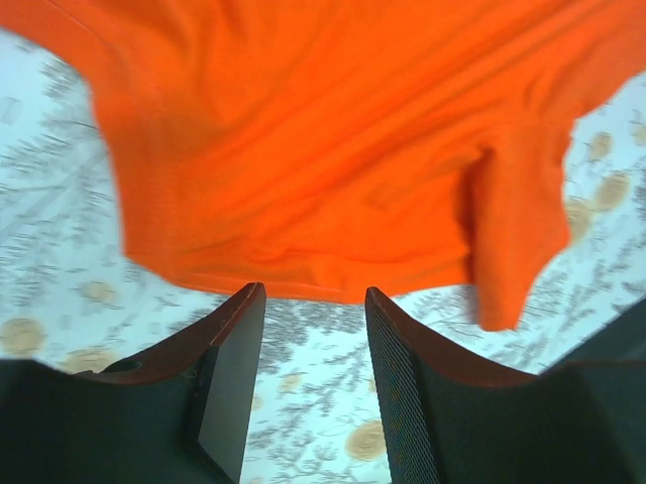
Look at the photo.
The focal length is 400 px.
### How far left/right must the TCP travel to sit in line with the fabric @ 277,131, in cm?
left: 1.9

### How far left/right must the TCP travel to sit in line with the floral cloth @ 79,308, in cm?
left: 12.4

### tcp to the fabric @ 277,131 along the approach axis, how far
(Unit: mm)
93

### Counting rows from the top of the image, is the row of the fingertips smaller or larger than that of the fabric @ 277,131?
larger

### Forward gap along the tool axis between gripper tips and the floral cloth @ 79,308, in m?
0.025

